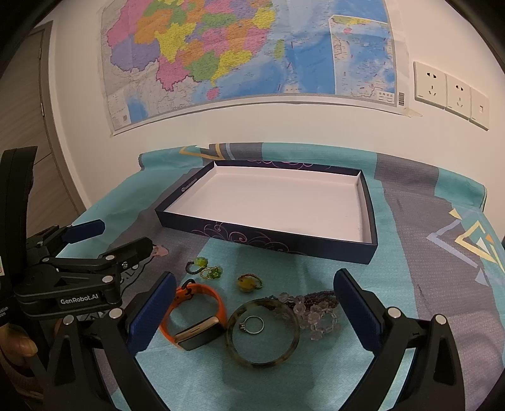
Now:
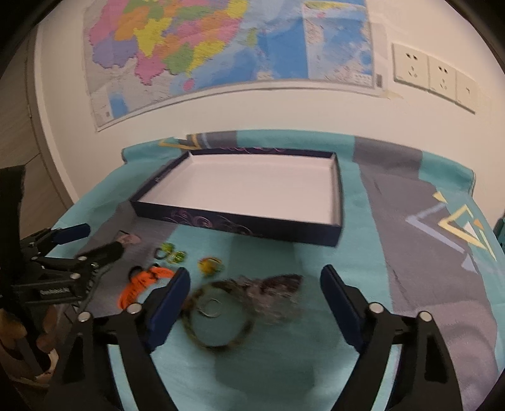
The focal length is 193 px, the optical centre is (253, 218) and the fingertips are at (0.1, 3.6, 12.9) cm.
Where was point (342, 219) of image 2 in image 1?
[376, 238]
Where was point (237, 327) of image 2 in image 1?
[281, 344]
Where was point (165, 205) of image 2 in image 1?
[195, 218]
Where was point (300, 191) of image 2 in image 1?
[329, 208]
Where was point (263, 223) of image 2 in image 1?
[300, 240]
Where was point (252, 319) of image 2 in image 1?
[298, 336]
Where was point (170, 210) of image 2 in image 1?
[203, 223]
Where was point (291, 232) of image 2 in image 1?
[327, 250]
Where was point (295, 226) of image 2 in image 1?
[330, 244]
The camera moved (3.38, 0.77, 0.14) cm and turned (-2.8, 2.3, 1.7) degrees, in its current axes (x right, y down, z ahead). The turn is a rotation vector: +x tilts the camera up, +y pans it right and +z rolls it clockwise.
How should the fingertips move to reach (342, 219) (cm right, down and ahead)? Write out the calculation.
In image 1: (376, 238)
Lens distortion: too large to triangulate
Estimated depth ~ 17.8 cm
Right of the camera ~ 8.9 cm
Down from the camera ~ 0.1 cm
Offset = (right, down, depth) - fingertips = (8.9, 0.1, 17.8) - (0.1, 3.6, 12.9) = (8.8, -3.5, 4.9) cm
Between the fingers? no
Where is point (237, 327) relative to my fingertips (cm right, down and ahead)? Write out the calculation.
In image 1: (281, 344)
Lens distortion: too large to triangulate
Estimated depth ~ 14.2 cm
Right of the camera ~ -1.4 cm
Down from the camera ~ 9.0 cm
Offset = (right, down, depth) - fingertips = (-1.4, 9.0, 14.2) - (0.1, 3.6, 12.9) = (-1.5, 5.4, 1.3) cm
Between the fingers? no
